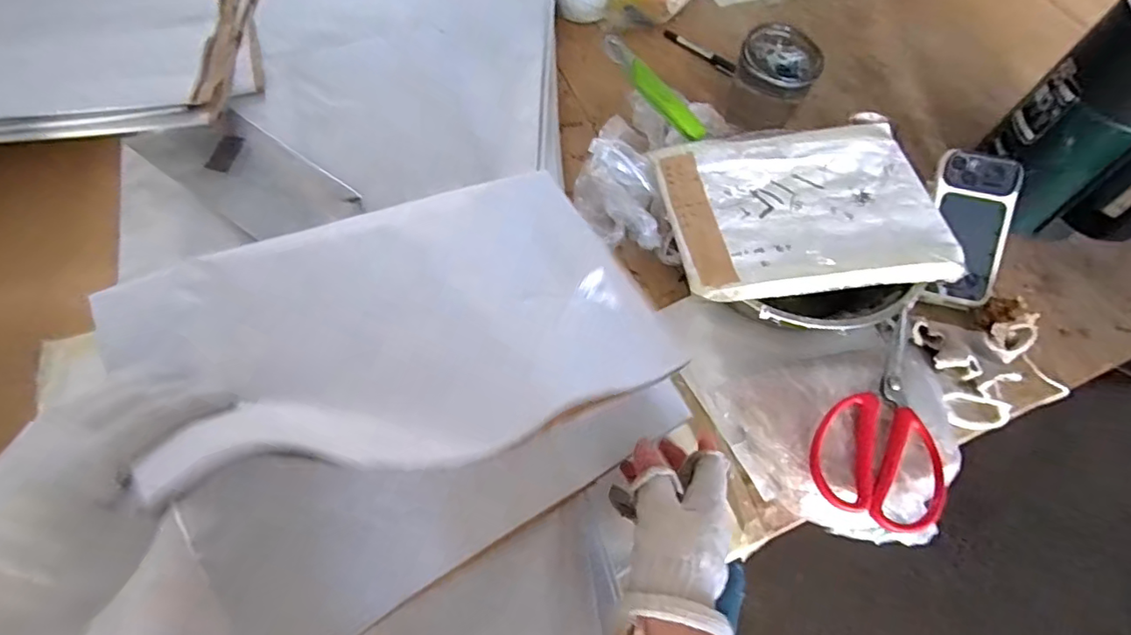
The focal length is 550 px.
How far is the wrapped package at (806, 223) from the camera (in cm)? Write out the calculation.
Edge pixels: (670, 224), (933, 200)
Actual span across the view ≈ 24.3 cm
Span in pixels = √((933 − 670)² + (224 − 200)²) = 264 px
Distance from the camera = focal length × actual span ÷ span in pixels = 550 × 24.3 ÷ 264 = 50.6 cm
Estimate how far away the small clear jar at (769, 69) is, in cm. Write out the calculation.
Edge pixels: (775, 22), (775, 128)
Actual span across the view ≈ 11.9 cm
Span in pixels = 128 − 22 = 106 px
Distance from the camera = focal length × actual span ÷ span in pixels = 550 × 11.9 ÷ 106 = 61.7 cm
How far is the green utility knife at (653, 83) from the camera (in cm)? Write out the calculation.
Edge pixels: (604, 39), (703, 138)
Actual span across the view ≈ 13.7 cm
Span in pixels = √((703 − 604)² + (138 − 39)²) = 140 px
Distance from the camera = focal length × actual span ÷ span in pixels = 550 × 13.7 ÷ 140 = 53.8 cm
